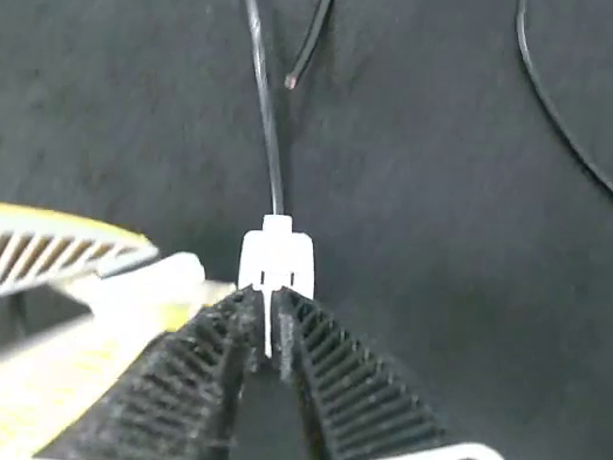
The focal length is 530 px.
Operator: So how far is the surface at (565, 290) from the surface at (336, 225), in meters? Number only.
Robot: 0.109
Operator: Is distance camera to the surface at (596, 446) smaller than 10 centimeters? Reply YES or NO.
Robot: NO.
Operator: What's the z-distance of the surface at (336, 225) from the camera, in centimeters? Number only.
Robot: 23.2
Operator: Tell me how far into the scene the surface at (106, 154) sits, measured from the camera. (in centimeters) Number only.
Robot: 22.3
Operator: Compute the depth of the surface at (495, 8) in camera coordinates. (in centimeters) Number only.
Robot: 23.6
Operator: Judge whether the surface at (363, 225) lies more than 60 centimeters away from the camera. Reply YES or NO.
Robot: NO.
